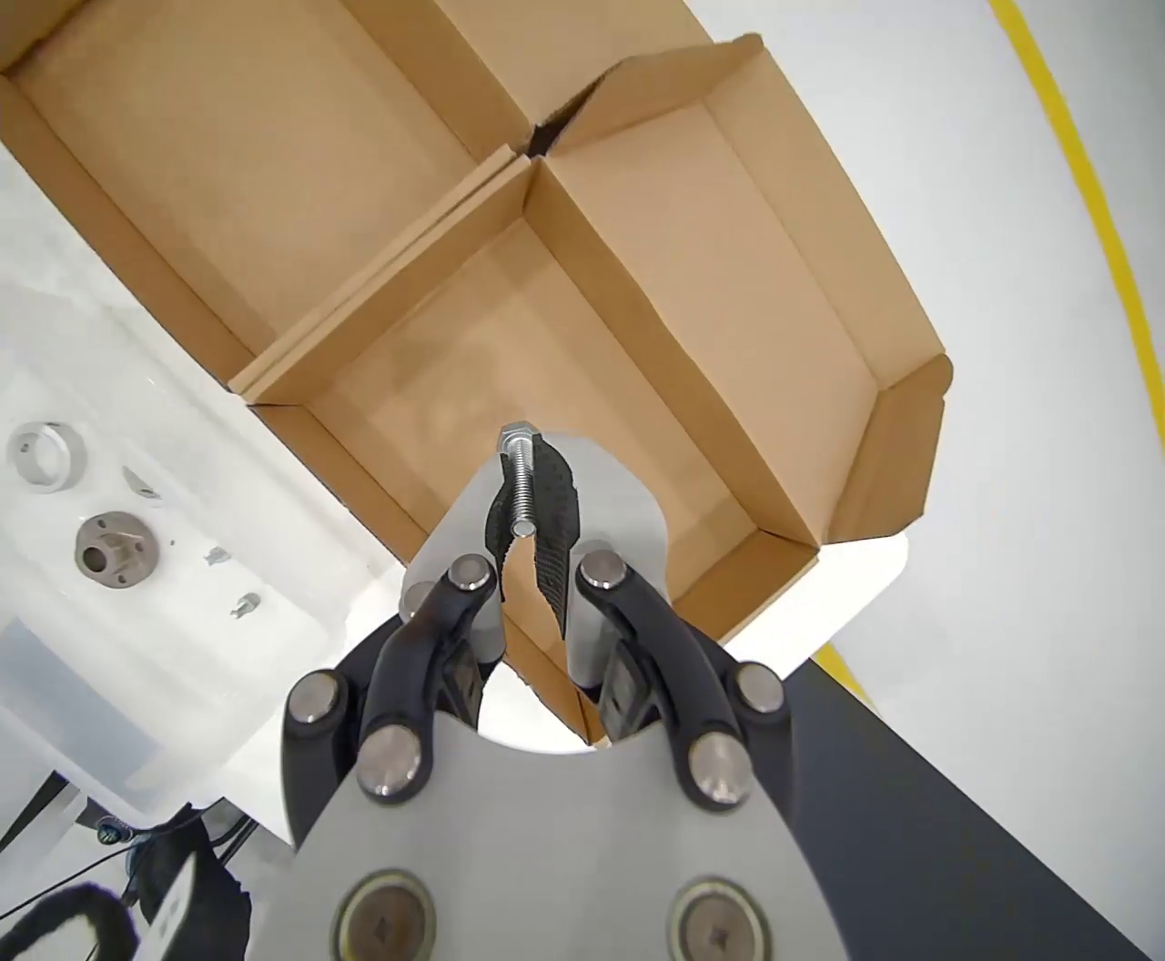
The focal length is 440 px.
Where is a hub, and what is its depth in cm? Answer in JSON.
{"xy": [112, 546], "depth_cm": 28.6}
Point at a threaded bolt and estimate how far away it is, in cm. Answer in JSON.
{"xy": [518, 477], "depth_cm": 12.8}
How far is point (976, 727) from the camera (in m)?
1.35
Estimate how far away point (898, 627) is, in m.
1.25
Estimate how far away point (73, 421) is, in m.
0.29
